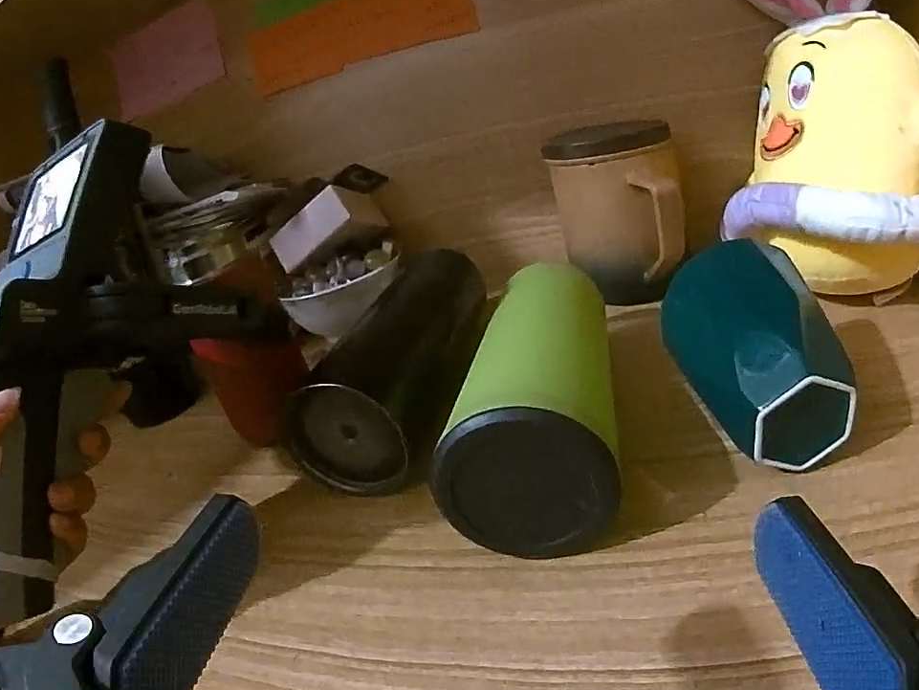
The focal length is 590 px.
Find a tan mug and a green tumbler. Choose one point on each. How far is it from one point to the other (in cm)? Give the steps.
Tan mug: at (613, 175), depth ≈ 35.7 cm
Green tumbler: at (523, 469), depth ≈ 19.2 cm
Difference across the image ≈ 15.8 cm
Depth difference = 35.7 - 19.2 = 16.5 cm
Distance = sqrt(difference across the image^2 + depth difference^2) = sqrt(15.8^2 + 16.5^2) = 22.8 cm
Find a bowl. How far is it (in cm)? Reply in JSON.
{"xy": [326, 313], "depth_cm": 43.2}
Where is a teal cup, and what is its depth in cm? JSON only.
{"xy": [752, 339], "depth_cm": 21.1}
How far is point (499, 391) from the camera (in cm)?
20.0
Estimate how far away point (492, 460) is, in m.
0.192
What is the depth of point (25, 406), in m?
0.176
